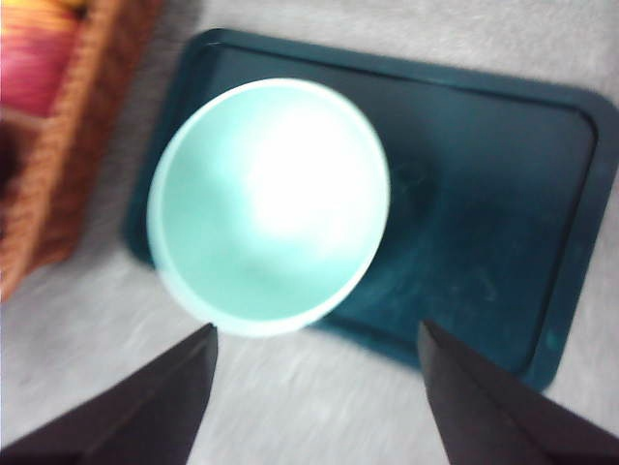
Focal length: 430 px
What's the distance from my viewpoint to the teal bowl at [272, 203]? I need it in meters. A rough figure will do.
About 0.27 m
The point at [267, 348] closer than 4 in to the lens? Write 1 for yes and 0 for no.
0
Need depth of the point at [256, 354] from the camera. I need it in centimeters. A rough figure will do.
About 26 cm
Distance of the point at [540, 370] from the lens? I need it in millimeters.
About 212 mm
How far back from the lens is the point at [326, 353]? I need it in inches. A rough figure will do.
About 10 in
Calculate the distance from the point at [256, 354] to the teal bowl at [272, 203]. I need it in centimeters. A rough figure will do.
About 9 cm
